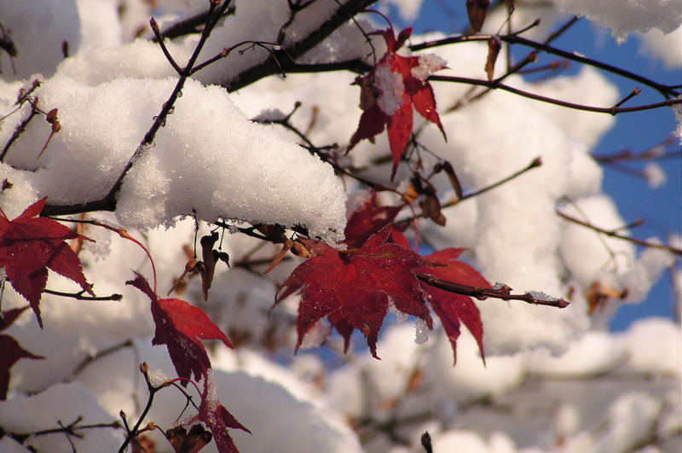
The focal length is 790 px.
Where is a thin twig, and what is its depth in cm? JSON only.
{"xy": [491, 293], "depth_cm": 35.4}
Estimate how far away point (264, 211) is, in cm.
35.1
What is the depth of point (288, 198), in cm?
35.1
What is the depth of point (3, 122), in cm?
40.8
